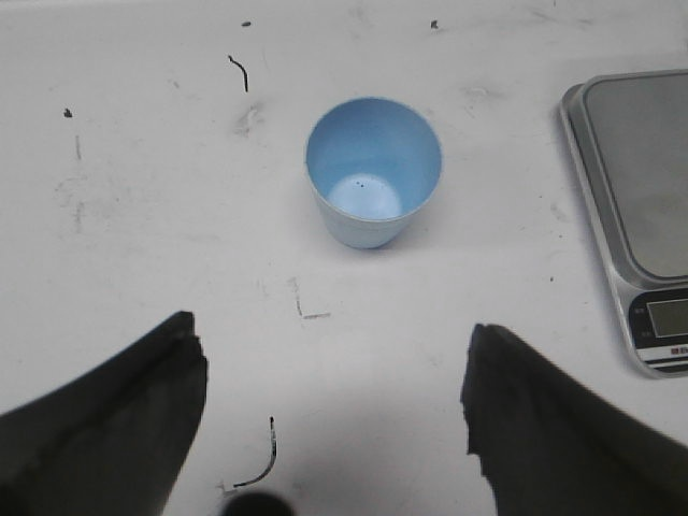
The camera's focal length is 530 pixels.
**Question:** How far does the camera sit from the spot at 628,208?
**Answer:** It's 33.0 centimeters away.

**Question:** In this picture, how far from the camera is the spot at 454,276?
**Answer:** It's roughly 35.0 centimeters from the lens.

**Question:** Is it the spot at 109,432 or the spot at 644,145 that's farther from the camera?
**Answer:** The spot at 644,145 is the more distant one.

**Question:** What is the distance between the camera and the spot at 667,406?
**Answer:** It's roughly 32.7 centimeters from the lens.

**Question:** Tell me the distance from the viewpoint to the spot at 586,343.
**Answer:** I'd estimate 33.8 centimeters.

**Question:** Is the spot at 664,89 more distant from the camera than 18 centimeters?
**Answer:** Yes

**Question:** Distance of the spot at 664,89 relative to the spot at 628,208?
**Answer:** approx 9.4 centimeters

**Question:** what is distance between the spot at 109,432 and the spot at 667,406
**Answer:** Approximately 35.0 centimeters.

